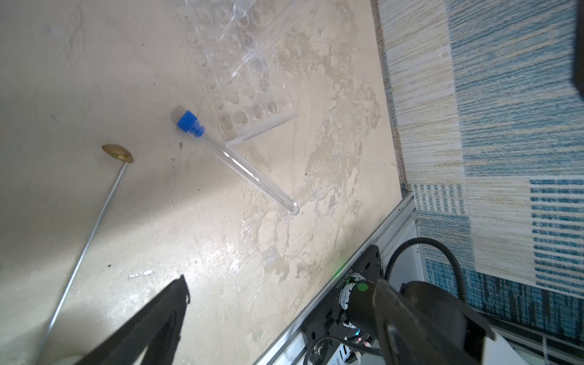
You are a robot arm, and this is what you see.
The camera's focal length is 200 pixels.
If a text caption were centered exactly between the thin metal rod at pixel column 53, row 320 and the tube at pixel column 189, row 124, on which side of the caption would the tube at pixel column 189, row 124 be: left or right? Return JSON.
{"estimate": "right"}
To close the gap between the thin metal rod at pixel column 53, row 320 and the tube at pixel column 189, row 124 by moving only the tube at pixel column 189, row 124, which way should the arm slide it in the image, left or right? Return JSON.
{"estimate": "left"}
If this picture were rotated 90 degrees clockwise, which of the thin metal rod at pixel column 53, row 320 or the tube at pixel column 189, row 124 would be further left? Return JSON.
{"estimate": "the thin metal rod"}
